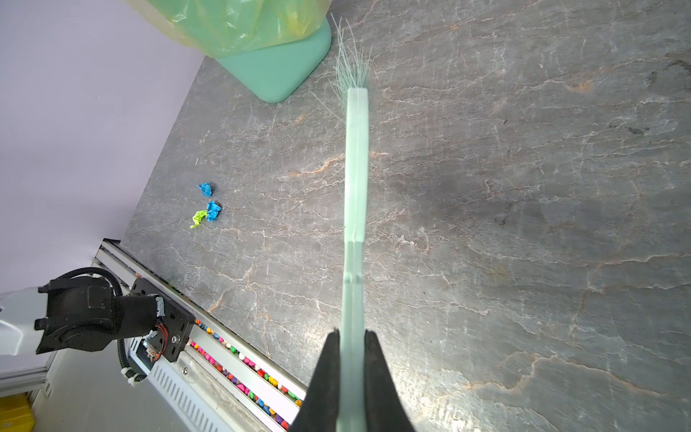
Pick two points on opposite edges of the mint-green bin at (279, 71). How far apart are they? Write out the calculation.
Actual size ≈ 16.5 cm
Edge pixels: (242, 82), (329, 48)
Size in pixels = sqrt((329 - 242)^2 + (82 - 48)^2) = 93 px
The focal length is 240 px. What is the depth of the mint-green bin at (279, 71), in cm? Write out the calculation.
Depth = focal length * actual size / size in pixels = 240 * 16.5 / 93 = 42.6 cm
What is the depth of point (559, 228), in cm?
23.7
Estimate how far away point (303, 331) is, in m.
0.319
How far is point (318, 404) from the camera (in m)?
0.061
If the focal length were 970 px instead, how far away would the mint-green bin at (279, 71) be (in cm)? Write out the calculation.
Depth = focal length * actual size / size in pixels = 970 * 16.5 / 93 = 172.1 cm
